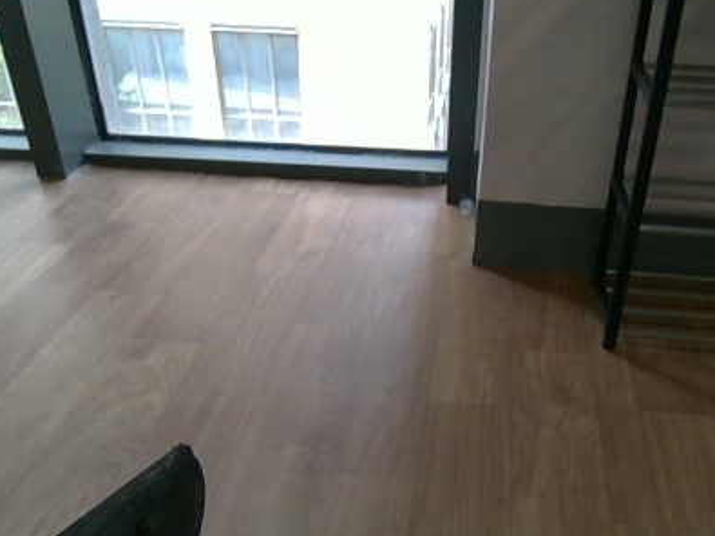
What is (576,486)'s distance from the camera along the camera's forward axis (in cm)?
73.9

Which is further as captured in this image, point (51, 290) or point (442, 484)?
point (51, 290)

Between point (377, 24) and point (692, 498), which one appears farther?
point (377, 24)

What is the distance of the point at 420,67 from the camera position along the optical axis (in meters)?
1.51

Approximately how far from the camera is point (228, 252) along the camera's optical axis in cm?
126.0

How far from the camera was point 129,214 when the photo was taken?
1.42m

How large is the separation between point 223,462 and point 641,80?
709 millimetres

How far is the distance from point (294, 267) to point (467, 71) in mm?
489

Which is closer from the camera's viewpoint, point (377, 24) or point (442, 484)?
point (442, 484)

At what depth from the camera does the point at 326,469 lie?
0.78 metres

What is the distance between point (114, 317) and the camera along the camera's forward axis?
3.575 ft

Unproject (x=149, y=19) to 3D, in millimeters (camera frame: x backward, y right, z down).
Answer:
(-1608, -436, -524)

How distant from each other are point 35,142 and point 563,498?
134.6 centimetres

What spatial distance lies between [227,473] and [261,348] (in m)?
0.24

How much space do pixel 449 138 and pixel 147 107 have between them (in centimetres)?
72.7

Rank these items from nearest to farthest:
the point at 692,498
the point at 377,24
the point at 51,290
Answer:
the point at 692,498 → the point at 51,290 → the point at 377,24

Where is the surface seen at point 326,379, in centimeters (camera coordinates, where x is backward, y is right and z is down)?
(-92.5, -3.8, 14.3)

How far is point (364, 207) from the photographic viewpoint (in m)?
1.41

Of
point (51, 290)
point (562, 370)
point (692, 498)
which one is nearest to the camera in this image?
point (692, 498)

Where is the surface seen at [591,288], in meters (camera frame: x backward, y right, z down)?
(-1.100, 0.365, 0.032)

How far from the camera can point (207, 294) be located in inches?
44.76

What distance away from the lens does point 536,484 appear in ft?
2.44

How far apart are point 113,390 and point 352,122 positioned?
0.88 meters
